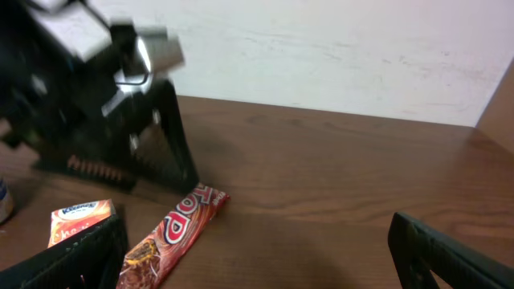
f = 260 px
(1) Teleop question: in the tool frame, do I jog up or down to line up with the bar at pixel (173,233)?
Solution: down
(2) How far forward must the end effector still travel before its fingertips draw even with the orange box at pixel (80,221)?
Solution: 12.0cm
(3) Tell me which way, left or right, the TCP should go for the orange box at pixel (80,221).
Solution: left
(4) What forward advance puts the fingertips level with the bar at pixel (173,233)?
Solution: 12.8cm
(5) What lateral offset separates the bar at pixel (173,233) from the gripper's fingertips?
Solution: 8.2cm left
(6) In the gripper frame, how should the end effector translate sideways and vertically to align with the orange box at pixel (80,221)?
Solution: 16.6cm left and 9.8cm down
